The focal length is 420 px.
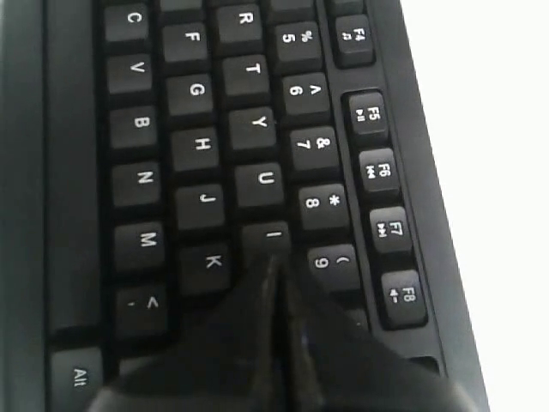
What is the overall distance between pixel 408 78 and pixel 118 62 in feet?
0.32

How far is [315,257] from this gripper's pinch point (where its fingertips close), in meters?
0.02

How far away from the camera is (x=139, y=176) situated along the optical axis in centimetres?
13.3

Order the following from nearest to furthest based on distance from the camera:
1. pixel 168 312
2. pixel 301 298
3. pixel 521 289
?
pixel 301 298 → pixel 168 312 → pixel 521 289

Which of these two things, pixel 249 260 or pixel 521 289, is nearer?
pixel 249 260

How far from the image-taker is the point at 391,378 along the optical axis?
58 mm

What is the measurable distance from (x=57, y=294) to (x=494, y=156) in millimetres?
156

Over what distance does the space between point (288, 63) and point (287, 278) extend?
0.08 m

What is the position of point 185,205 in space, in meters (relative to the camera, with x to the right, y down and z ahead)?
(-0.027, 0.005, 0.131)

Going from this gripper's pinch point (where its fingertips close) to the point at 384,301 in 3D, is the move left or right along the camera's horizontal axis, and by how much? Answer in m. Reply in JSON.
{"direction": "right", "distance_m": 0.031}

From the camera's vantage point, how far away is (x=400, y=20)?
0.15 meters

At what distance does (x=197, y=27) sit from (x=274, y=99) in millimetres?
37

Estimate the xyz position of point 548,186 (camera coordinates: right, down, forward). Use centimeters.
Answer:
(10.1, -0.1, 15.7)

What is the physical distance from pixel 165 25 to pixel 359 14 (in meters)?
0.07

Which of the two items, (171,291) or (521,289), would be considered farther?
(521,289)

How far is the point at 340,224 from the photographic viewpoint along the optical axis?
0.13 meters

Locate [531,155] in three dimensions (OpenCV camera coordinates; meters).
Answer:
(0.096, -0.013, 0.159)

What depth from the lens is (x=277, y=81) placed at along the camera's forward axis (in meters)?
0.14

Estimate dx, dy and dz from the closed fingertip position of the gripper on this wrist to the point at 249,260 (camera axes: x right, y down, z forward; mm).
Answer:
(-9, -12, 8)

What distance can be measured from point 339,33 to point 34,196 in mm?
113

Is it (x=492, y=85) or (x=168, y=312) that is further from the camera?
(x=492, y=85)

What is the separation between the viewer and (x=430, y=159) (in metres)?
0.14

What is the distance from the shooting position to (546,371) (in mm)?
143

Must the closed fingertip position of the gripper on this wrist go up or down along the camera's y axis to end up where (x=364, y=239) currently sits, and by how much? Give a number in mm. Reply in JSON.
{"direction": "up", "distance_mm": 18}

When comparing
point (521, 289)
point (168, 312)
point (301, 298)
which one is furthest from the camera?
point (521, 289)

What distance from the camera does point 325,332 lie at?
0.246ft

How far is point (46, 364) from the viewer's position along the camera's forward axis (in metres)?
0.12
